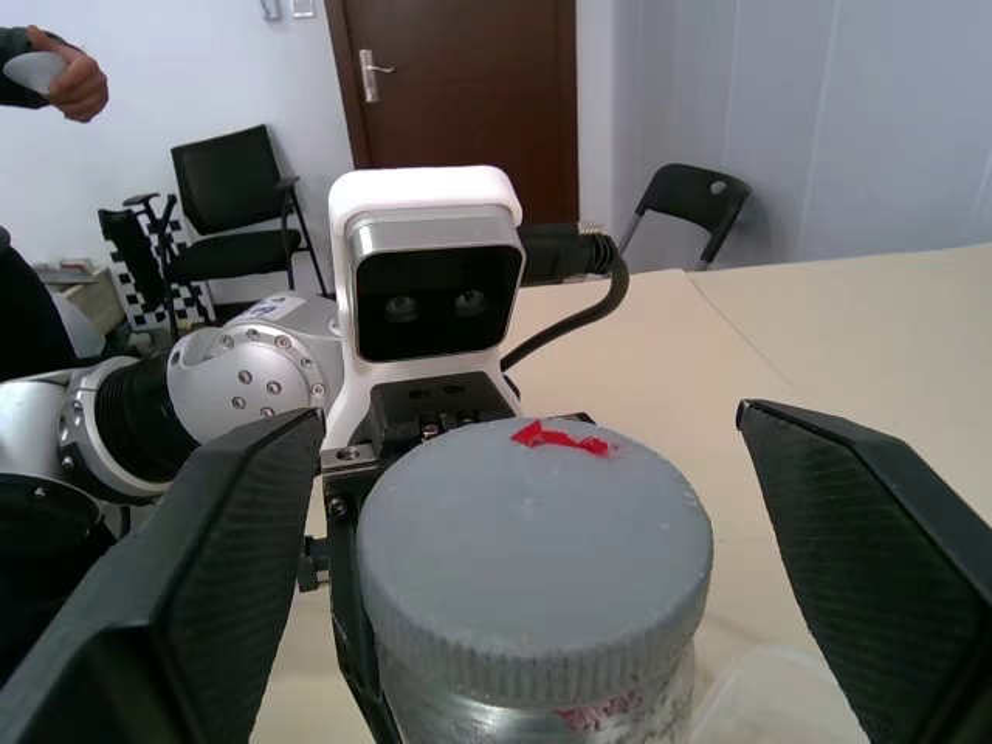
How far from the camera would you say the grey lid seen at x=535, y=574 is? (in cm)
7.5 centimeters
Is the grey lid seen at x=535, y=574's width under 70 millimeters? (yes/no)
Yes
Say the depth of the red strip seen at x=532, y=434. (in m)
0.097 meters
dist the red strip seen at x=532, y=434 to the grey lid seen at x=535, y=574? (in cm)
2.6 centimeters
